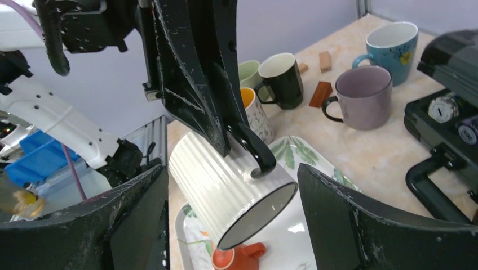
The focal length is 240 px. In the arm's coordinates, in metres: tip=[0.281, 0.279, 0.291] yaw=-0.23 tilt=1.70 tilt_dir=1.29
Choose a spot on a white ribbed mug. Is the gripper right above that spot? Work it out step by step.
White ribbed mug: at (238, 202)
Where the gripper would land: (253, 202)
Gap right in the picture: about -0.012 m
Gap up in the picture: about 0.003 m
Picture right, in the arm's axes = (cos(yaw), sin(yaw)) = (cos(-0.23), sin(-0.23)) = (0.974, -0.228)
Picture up, in the arm's axes = (-sin(yaw), cos(yaw)) = (0.228, 0.974)
Move = gap right * picture right + gap up * picture up = -0.012 * (0.974, -0.228) + 0.003 * (0.228, 0.974) = (-0.011, 0.006) m
New position = tip + move = (0.281, 0.279) + (-0.011, 0.006) = (0.270, 0.285) m
Length of the move = sqrt((-0.011)^2 + 0.006^2) = 0.013 m
Lined up (within 0.02 m)? 0.013 < 0.02, so yes
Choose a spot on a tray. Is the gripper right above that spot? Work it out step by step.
Tray: at (284, 234)
Where the gripper would land: (253, 202)
Gap right in the picture: about -0.026 m, ignoring height (the point only appears right of the landing spot because of the viewpoint)
Gap up in the picture: about 0.083 m, ignoring height (the point only appears below the landing spot because of the viewpoint)
Picture right, in the arm's axes = (cos(yaw), sin(yaw)) = (cos(-0.23), sin(-0.23)) = (0.974, -0.228)
Picture up, in the arm's axes = (-sin(yaw), cos(yaw)) = (0.228, 0.974)
Move = gap right * picture right + gap up * picture up = -0.026 * (0.974, -0.228) + 0.083 * (0.228, 0.974) = (-0.006, 0.087) m
New position = tip + move = (0.281, 0.279) + (-0.006, 0.087) = (0.275, 0.366) m
Length of the move = sqrt((-0.006)^2 + 0.087^2) = 0.087 m
Lined up (within 0.02 m)? 0.087 >= 0.02, so no
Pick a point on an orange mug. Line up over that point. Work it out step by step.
Orange mug: at (239, 258)
Where the gripper would land: (253, 202)
Gap right in the picture: about -0.085 m
Gap up in the picture: about 0.041 m, ignoring height (the point only appears below the landing spot because of the viewpoint)
Picture right, in the arm's axes = (cos(yaw), sin(yaw)) = (cos(-0.23), sin(-0.23)) = (0.974, -0.228)
Picture up, in the arm's axes = (-sin(yaw), cos(yaw)) = (0.228, 0.974)
Move = gap right * picture right + gap up * picture up = -0.085 * (0.974, -0.228) + 0.041 * (0.228, 0.974) = (-0.073, 0.059) m
New position = tip + move = (0.281, 0.279) + (-0.073, 0.059) = (0.208, 0.338) m
Length of the move = sqrt((-0.073)^2 + 0.059^2) = 0.094 m
Lined up before the move (within 0.02 m)? 0.094 >= 0.02, so no
